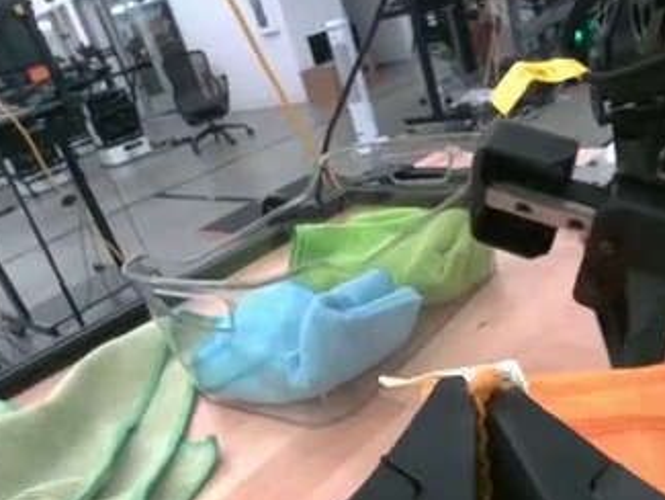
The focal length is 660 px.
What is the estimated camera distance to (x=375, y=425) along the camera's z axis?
0.387 m

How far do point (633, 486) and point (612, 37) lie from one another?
419 mm

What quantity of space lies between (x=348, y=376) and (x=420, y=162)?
1.621ft

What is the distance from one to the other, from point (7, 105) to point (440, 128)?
2.449 meters

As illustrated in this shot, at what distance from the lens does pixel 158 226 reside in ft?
13.823

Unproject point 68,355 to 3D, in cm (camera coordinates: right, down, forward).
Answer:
(-23.1, 9.4, 61.1)

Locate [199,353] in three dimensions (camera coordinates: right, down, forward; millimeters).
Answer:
(-89, 71, 460)

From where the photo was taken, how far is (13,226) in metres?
4.253

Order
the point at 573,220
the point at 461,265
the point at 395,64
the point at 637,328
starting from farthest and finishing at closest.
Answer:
the point at 395,64, the point at 461,265, the point at 573,220, the point at 637,328

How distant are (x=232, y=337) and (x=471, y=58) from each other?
4.337m

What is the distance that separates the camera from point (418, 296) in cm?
44.5

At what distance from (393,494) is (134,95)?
6.331 m

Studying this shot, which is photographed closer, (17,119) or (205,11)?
(17,119)

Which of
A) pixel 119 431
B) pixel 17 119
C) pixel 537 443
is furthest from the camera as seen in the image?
pixel 17 119

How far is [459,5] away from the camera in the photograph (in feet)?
14.040

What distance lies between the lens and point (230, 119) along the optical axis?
20.940 feet

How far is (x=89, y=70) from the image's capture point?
5681 mm

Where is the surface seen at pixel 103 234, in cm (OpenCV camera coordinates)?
(-113.8, -6.9, 351.1)

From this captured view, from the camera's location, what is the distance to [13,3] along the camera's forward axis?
9.320 ft

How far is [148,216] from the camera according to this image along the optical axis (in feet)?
14.768

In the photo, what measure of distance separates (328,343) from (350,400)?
0.043 m

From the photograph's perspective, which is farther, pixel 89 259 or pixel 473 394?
pixel 89 259

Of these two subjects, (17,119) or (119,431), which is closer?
(119,431)
